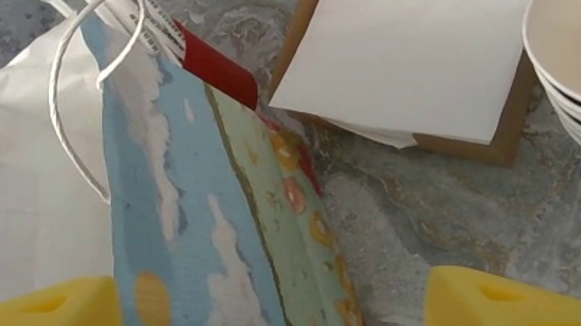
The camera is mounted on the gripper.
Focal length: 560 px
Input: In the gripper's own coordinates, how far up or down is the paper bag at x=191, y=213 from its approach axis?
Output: Down by 0.138 m.
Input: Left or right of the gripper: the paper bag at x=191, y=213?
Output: Left.
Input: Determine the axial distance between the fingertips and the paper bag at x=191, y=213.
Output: Roughly 0.197 m.
